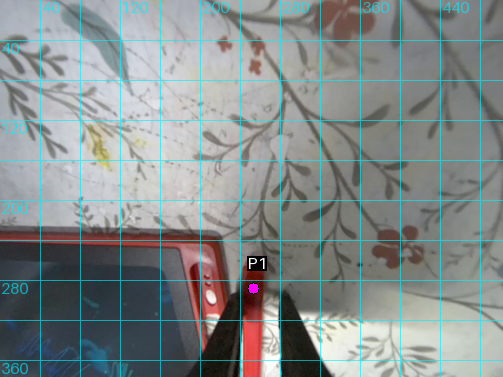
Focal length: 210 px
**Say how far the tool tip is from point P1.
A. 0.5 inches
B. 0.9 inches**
A

